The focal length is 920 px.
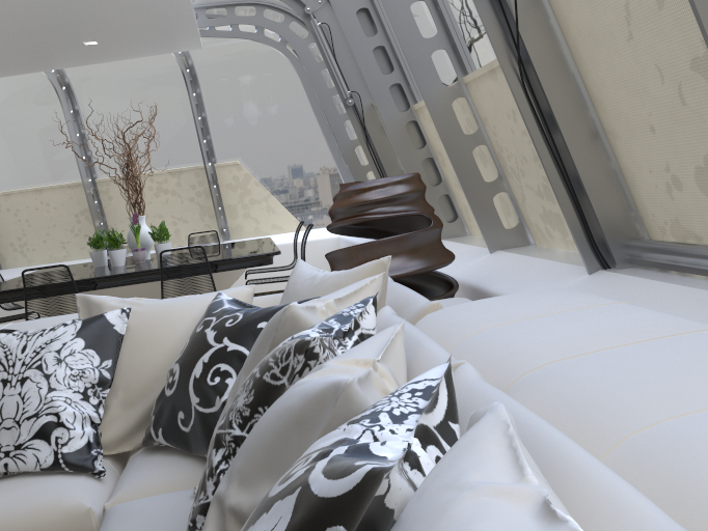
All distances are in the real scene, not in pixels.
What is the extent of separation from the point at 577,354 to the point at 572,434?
15.6 inches

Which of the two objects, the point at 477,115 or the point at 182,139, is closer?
the point at 477,115

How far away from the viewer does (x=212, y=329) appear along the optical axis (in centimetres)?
281

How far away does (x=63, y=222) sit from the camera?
39.8ft

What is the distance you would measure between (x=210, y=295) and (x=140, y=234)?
236 inches

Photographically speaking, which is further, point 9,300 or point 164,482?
point 9,300

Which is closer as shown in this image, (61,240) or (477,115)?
(477,115)

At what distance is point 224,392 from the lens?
2.62 meters

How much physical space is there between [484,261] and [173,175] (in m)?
7.37

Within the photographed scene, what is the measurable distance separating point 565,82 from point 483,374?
2.09 metres

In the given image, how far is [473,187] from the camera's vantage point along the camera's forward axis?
521 centimetres

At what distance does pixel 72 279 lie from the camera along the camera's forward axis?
7.12 metres

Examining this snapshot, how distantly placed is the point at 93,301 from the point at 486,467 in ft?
8.20

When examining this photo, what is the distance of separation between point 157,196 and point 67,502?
9.61 metres

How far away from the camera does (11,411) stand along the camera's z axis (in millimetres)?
2811

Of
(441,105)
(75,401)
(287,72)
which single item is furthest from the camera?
(287,72)

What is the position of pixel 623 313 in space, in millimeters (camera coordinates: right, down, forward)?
(586, 105, 1976)

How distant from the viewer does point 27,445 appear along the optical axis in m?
2.78

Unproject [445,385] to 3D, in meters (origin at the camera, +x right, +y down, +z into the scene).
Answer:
(0.14, 0.18, 1.39)

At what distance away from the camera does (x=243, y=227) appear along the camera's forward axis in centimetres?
1196

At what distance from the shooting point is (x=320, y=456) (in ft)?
3.71

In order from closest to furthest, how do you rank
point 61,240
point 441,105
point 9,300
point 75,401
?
point 75,401, point 441,105, point 9,300, point 61,240

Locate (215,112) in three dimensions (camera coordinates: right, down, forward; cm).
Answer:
(-171, -190, 1148)
